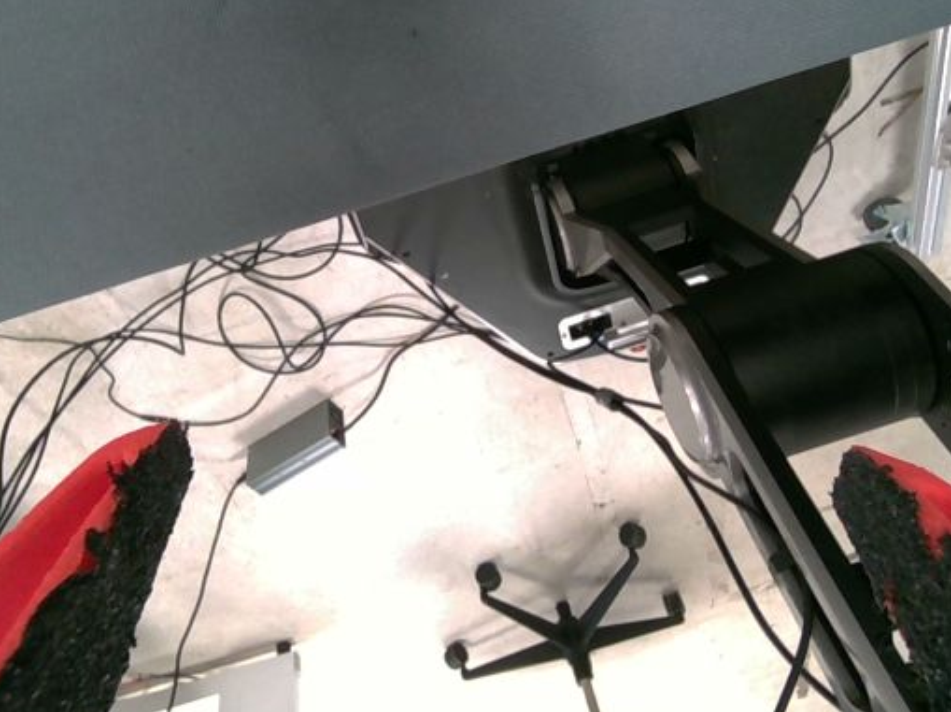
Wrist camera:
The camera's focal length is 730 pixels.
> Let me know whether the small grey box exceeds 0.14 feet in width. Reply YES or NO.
YES
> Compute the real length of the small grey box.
0.8 feet
